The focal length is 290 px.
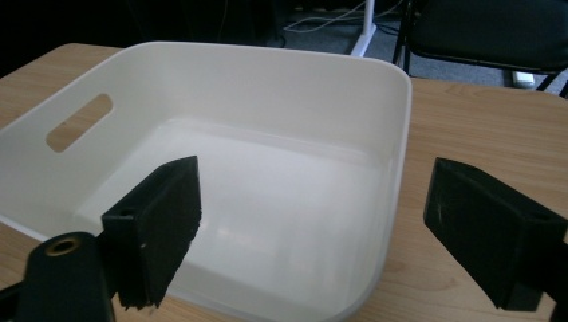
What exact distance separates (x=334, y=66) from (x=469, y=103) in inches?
7.08

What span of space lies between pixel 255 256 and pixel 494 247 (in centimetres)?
18.1

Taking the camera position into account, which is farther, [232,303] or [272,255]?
[272,255]

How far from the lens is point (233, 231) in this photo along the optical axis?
0.24 meters

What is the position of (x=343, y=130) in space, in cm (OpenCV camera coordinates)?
(5.8, -2.9, 27.7)

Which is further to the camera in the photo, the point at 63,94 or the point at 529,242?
the point at 63,94

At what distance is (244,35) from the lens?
154.3 cm

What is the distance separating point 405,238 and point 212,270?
0.15 metres

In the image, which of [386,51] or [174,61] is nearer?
[174,61]

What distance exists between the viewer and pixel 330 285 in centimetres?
20.5

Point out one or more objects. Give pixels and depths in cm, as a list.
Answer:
- slot handle (79, 121): 38.1 cm

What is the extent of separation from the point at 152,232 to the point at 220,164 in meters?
0.23

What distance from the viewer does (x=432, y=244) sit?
216 millimetres

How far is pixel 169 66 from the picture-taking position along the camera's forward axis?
0.30m

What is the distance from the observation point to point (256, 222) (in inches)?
9.69

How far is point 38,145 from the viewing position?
0.23 m

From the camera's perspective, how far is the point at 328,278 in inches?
8.18

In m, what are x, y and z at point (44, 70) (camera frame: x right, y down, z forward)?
(-0.416, -0.160, 0.504)
